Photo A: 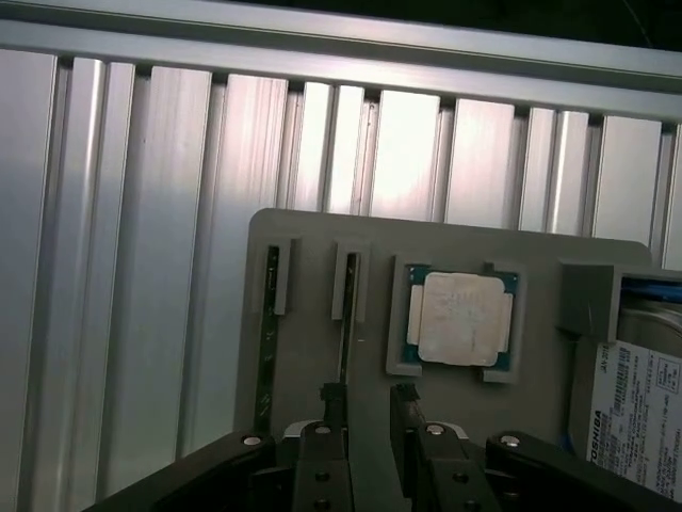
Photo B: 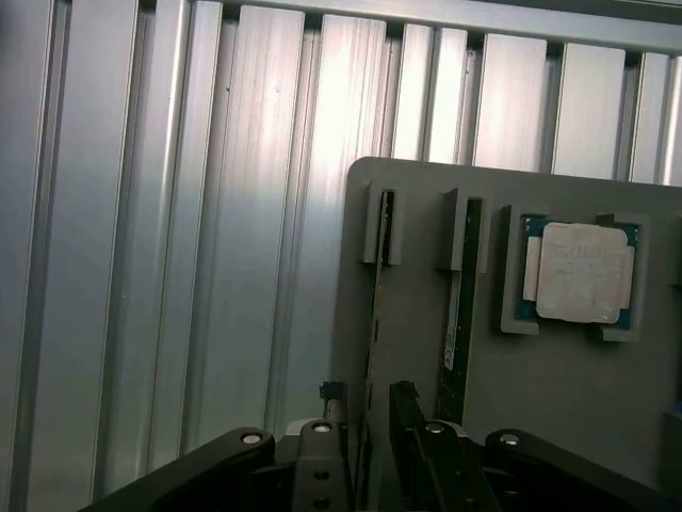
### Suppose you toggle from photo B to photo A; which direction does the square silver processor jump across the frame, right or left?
Left

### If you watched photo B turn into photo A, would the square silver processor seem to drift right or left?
Left

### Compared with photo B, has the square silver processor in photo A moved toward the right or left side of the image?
Left

